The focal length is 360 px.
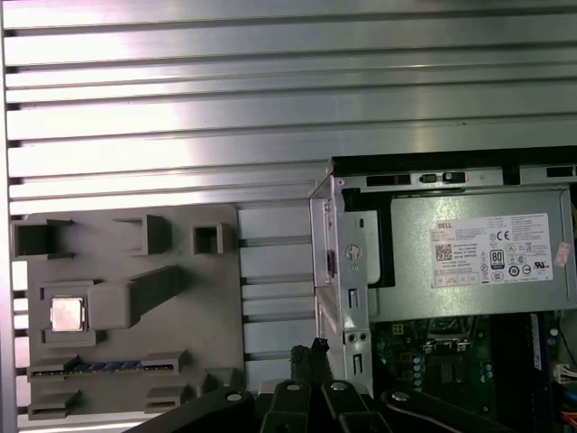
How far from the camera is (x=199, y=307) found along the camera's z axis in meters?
0.37

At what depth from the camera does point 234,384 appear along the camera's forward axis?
14.33 inches

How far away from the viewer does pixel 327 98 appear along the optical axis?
388 millimetres

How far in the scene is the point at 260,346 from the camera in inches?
14.82

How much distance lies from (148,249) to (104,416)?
0.618 feet

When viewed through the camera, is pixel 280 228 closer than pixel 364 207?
No

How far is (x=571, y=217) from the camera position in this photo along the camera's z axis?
22.5 centimetres

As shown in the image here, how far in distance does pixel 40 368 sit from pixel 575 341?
547 mm

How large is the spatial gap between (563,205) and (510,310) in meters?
0.07

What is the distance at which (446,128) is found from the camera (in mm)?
389

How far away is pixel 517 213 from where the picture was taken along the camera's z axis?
225 millimetres

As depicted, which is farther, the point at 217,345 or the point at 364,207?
the point at 217,345

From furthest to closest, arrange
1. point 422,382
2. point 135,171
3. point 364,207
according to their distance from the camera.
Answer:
point 135,171 → point 422,382 → point 364,207

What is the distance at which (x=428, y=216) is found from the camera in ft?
0.73

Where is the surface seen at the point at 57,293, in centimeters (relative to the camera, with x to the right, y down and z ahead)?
(-23.3, 7.3, 35.9)

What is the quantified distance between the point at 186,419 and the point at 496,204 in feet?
0.71

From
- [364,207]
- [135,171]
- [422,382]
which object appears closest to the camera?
[364,207]

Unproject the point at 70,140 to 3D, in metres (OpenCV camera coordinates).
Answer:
(-0.233, -0.088, 0.382)

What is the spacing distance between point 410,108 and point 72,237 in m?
0.39

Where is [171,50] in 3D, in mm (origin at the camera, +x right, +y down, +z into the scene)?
(-126, -187, 386)

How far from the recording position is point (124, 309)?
0.756ft

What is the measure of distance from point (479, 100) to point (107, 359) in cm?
48.5
